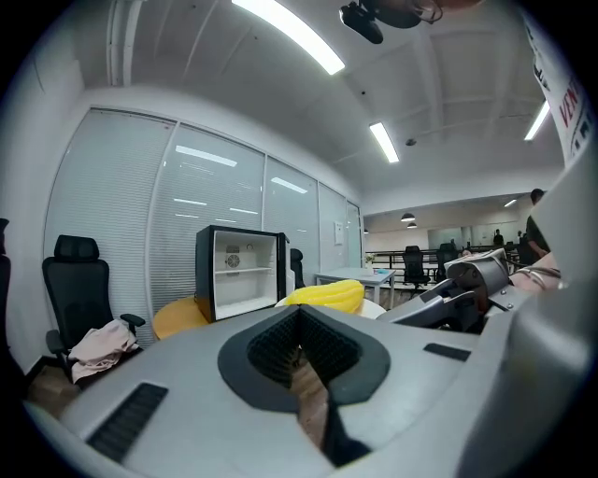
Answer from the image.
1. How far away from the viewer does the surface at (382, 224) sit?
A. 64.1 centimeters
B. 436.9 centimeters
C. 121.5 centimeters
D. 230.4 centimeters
B
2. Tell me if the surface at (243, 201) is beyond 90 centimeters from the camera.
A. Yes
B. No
A
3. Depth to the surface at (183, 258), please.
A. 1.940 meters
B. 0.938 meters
B
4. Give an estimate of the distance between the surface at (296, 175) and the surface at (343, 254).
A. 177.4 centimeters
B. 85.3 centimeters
A
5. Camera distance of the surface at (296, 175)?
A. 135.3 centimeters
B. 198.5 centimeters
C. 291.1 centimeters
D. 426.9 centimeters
B
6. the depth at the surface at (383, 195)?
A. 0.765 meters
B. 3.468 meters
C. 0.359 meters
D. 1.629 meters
B
